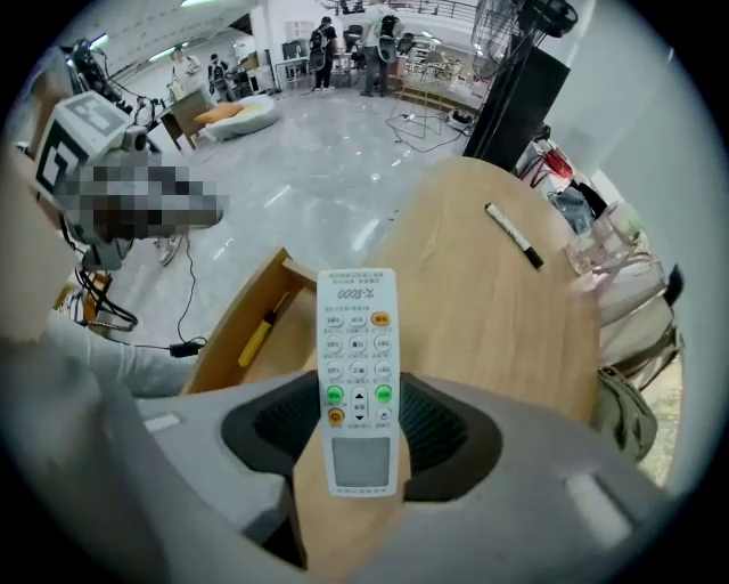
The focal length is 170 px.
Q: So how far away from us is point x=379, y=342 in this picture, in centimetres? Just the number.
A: 9.7
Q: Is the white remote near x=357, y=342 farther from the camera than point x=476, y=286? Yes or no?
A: No
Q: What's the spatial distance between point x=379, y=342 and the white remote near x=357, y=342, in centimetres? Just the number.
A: 1.3
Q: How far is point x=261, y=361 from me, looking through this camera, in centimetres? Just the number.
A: 26.5
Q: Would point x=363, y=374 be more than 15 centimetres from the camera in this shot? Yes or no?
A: No
